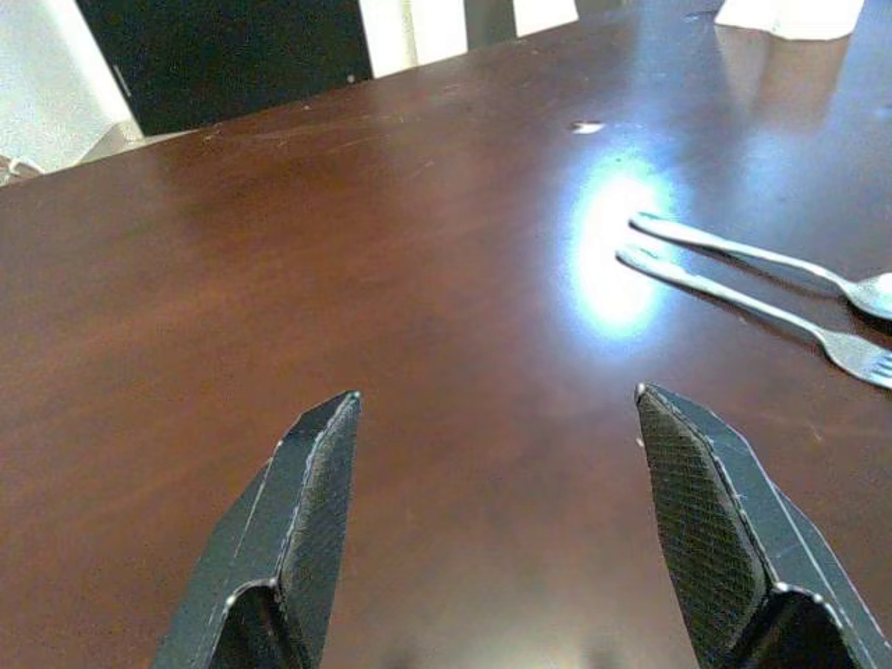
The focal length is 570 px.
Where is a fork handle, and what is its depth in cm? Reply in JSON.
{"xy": [639, 258], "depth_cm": 32.0}
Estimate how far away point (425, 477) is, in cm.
23.0
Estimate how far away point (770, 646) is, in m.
0.069
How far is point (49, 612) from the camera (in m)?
0.208
